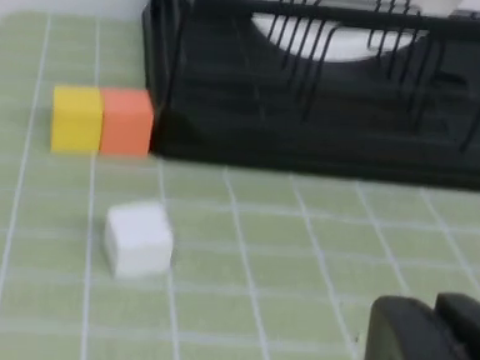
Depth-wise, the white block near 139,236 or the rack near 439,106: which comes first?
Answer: white block
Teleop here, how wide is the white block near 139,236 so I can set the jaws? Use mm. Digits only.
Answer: 40
